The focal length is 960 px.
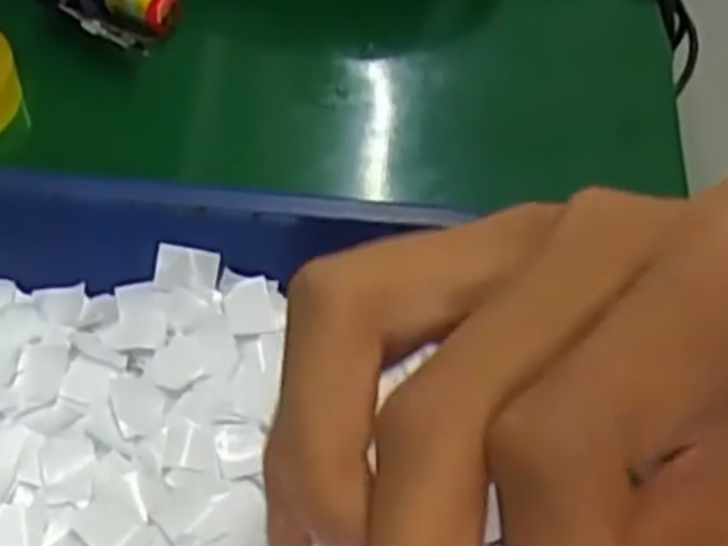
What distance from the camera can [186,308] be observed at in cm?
30.7

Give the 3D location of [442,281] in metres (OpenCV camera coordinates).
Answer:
(0.013, 0.001, 0.165)

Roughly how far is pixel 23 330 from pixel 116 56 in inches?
5.44

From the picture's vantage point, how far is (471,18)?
45.8cm

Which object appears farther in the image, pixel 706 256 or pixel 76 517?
pixel 76 517

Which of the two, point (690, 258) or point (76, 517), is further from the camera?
point (76, 517)

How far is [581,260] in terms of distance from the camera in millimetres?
158

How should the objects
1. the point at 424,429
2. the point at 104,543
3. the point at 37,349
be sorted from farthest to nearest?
1. the point at 37,349
2. the point at 104,543
3. the point at 424,429

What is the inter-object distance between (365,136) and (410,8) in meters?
0.101

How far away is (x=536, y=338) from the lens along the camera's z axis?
0.150 m

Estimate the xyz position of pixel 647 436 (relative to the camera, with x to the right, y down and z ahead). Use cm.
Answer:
(3.7, 2.2, 13.4)

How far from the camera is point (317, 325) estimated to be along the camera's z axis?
0.156 meters

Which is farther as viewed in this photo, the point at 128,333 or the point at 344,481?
the point at 128,333

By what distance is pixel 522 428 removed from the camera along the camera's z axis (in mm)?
135

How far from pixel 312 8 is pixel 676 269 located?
33.5 cm

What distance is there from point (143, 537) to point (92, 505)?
0.017 m

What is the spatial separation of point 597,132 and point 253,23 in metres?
0.167

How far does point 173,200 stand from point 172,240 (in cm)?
1.4

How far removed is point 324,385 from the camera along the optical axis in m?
0.155

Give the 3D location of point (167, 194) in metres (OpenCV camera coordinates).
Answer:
(-0.063, -0.025, 0.307)

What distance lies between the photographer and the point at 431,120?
0.386m

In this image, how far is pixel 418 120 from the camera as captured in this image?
1.265 feet

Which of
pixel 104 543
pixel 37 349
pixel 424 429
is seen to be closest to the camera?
pixel 424 429
